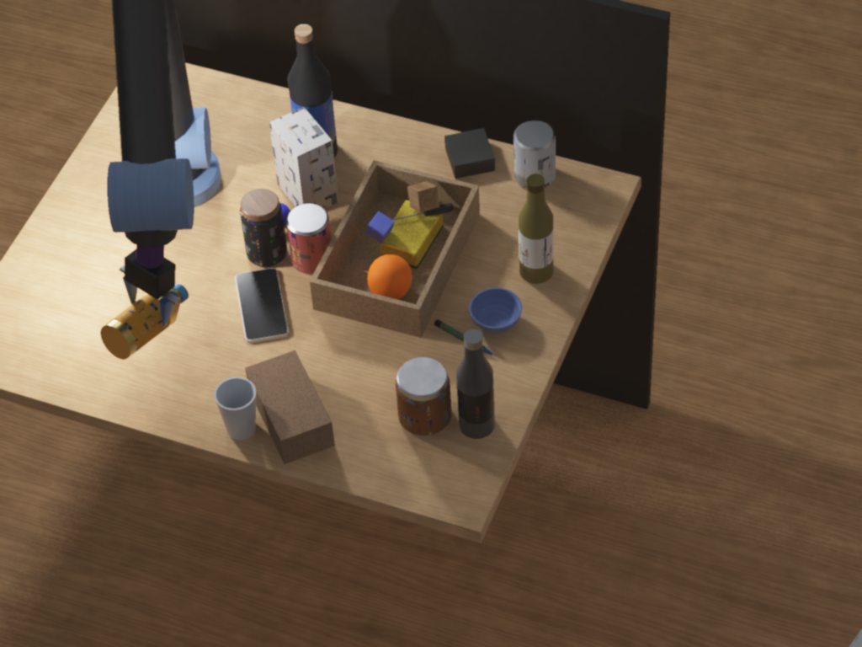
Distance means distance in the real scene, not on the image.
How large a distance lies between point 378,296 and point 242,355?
255mm

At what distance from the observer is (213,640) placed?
4.459 meters

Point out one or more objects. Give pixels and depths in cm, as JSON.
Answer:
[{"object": "jar", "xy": [263, 227], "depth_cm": 393.4}, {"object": "screwdriver", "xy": [433, 211], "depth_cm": 401.3}]

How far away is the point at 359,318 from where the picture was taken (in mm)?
3923

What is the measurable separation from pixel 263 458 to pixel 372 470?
18.2 centimetres

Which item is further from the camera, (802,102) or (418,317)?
(802,102)

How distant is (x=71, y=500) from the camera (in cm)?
468.7

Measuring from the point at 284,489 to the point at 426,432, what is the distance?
986 millimetres

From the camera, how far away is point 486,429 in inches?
147.57

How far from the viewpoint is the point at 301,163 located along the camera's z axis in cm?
398.5

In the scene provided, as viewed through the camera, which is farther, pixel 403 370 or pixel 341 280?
pixel 341 280

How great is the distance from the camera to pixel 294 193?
407.7 cm

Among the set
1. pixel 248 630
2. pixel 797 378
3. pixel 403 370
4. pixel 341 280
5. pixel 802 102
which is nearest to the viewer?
pixel 403 370

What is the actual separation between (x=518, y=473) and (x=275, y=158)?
965mm

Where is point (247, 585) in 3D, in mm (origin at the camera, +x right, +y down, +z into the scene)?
(-364, 520, 4538)

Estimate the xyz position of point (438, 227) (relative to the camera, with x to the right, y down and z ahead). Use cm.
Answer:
(1.4, -16.9, 403.8)

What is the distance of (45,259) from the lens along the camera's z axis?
13.296 feet

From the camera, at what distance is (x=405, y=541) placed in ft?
15.054
